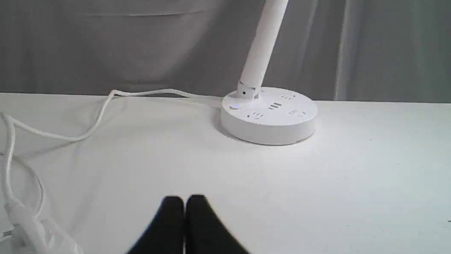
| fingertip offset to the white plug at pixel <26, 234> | Left by 0.130m, down by 0.126m, forward by 0.176m |
